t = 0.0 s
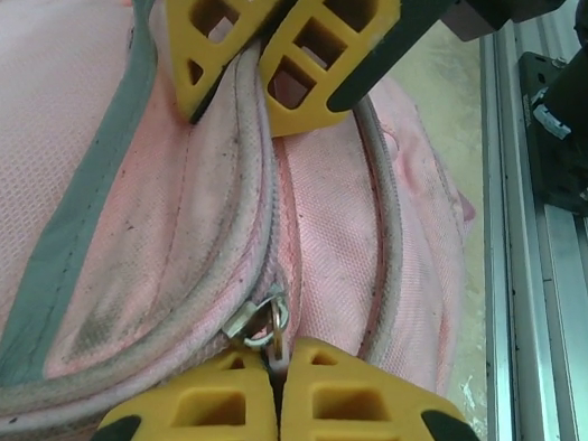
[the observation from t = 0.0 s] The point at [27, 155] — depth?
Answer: 0.104 m
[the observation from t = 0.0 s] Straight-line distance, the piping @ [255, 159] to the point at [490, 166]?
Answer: 0.304 m
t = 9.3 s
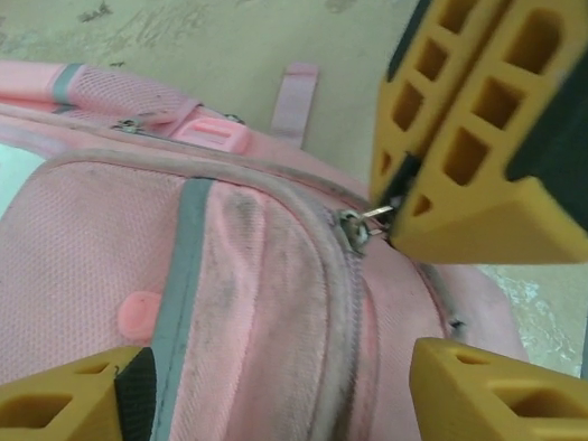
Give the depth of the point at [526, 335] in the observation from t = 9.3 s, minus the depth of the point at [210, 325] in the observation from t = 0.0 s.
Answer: 0.184 m
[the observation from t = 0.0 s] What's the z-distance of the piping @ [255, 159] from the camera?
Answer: 0.086 m
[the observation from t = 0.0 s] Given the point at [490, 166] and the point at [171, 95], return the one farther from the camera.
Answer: the point at [490, 166]
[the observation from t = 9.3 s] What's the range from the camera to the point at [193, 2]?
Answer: 0.397 m
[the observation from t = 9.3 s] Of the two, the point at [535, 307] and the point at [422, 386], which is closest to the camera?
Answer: the point at [422, 386]
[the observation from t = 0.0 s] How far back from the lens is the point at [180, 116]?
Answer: 0.107 m
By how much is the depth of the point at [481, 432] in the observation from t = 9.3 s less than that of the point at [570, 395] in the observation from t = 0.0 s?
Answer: 0.179 m
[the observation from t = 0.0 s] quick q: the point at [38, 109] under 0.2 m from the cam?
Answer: yes
